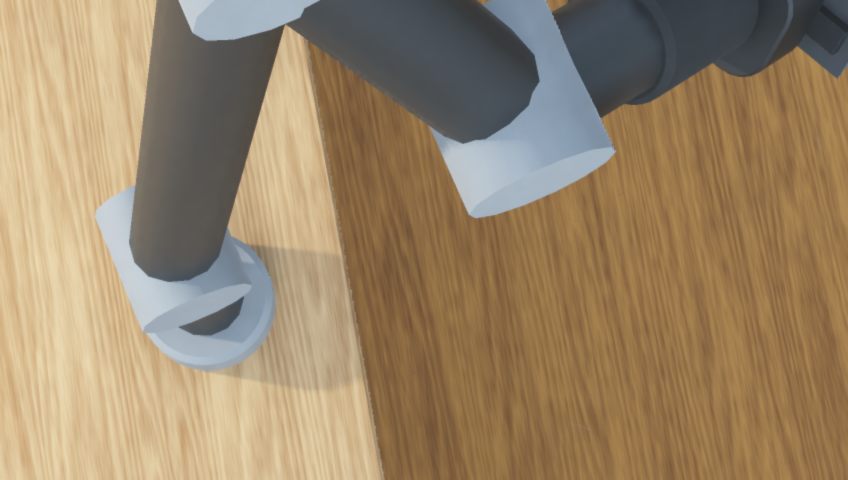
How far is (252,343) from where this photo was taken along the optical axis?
124.1cm

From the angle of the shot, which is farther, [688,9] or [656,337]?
[656,337]

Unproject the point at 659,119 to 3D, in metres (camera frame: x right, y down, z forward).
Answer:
(0.223, -0.114, 2.006)

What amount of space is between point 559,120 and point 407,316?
120.0 centimetres

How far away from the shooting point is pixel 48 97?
1.301 metres

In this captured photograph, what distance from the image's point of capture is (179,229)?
96.2 cm

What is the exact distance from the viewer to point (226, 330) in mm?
1239

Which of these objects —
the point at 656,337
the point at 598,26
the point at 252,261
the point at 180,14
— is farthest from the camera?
the point at 656,337

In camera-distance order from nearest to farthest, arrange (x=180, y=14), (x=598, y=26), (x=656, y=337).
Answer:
(x=180, y=14)
(x=598, y=26)
(x=656, y=337)

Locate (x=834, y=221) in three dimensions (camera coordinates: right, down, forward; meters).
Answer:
(0.386, -0.017, 1.987)

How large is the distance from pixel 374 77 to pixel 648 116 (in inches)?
50.99

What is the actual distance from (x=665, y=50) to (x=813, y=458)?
1172mm

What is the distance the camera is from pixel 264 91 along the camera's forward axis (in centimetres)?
81.5

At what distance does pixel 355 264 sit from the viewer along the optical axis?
1981mm

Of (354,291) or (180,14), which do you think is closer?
(180,14)

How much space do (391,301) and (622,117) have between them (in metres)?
0.281

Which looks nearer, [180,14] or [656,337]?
[180,14]

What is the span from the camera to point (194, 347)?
123.7 cm

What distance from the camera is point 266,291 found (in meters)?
1.244

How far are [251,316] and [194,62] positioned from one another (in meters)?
0.504

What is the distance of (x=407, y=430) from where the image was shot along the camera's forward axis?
6.406 feet

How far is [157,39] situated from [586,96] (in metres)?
0.161

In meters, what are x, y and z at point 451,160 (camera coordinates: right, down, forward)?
(0.010, -0.030, 0.798)
